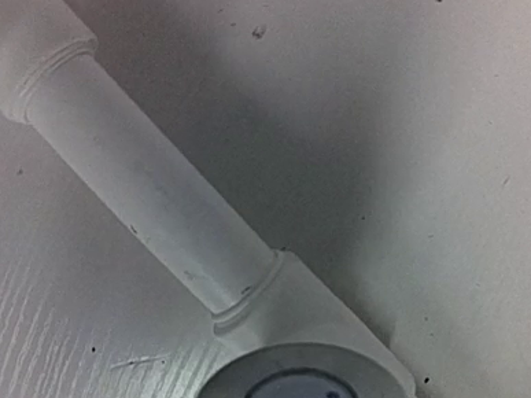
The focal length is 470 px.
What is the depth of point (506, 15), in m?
0.16
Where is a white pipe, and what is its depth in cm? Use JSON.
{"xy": [78, 109], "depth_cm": 10.7}
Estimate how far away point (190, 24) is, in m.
0.13
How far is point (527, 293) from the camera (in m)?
0.18
